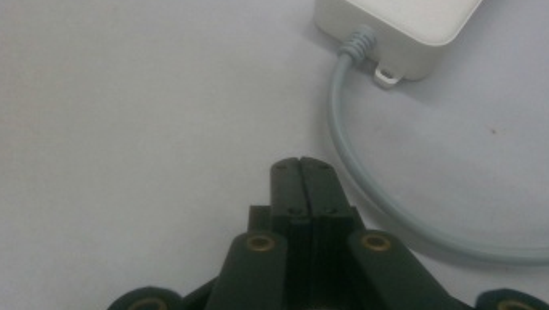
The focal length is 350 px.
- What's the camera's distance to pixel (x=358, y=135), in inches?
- The depth is 6.6 in.
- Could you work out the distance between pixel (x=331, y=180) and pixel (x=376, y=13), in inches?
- About 3.8 in.
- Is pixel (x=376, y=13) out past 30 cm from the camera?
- nope
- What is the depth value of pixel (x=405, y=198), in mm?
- Somewhere near 156 mm.
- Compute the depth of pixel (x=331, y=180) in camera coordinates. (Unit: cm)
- About 9.7 cm from the camera.
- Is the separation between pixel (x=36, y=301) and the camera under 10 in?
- yep
